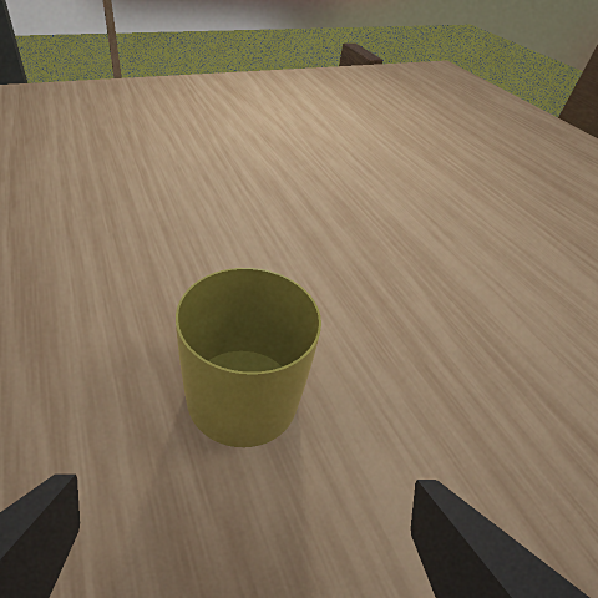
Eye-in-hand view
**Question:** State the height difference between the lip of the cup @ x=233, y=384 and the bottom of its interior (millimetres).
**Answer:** 78

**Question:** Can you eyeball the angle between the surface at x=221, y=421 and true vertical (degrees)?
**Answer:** 3

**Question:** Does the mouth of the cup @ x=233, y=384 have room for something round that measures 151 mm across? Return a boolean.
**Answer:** false

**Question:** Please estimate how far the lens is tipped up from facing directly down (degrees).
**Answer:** 46

